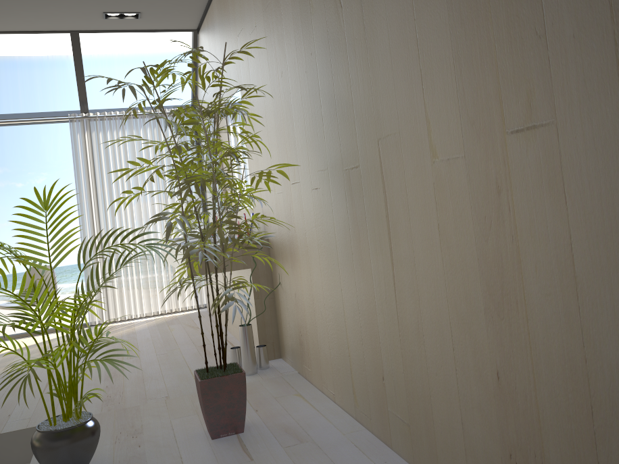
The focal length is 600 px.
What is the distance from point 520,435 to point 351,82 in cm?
137

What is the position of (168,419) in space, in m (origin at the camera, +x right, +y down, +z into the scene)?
(-0.69, 0.91, 3.01)

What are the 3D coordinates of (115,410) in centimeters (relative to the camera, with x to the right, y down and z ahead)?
(-102, 93, 324)

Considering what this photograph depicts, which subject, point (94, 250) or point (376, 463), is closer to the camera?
point (376, 463)

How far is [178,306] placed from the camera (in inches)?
242

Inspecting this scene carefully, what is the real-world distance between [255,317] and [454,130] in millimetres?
2308

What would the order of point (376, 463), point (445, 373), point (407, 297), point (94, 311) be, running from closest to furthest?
point (445, 373) < point (407, 297) < point (376, 463) < point (94, 311)

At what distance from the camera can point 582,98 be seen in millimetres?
1182

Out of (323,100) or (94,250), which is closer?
(323,100)

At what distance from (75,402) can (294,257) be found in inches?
52.6

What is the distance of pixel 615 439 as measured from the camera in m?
1.24

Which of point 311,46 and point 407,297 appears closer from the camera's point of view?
point 407,297

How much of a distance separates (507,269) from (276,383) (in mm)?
2127

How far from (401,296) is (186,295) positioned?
4437mm

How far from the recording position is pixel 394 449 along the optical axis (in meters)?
2.34

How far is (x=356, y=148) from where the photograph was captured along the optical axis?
2.32 m

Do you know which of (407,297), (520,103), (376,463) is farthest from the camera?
(376,463)

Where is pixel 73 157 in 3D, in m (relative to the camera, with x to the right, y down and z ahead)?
(-2.31, -0.73, 5.87)

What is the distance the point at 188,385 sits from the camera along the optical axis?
11.6 feet

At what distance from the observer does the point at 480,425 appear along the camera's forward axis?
5.66ft

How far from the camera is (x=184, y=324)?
5558 mm

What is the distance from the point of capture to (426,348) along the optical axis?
1979 mm

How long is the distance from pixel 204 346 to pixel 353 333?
0.67m
